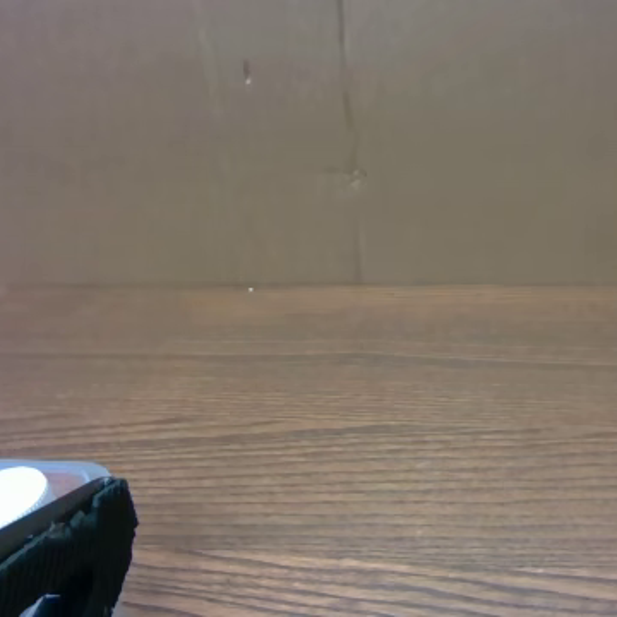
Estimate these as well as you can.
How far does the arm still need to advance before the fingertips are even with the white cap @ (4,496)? About 0.08 m.
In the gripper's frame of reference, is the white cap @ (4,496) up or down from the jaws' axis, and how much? Move 0.08 m down.
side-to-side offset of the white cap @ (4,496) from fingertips Looks like 0.14 m to the left.
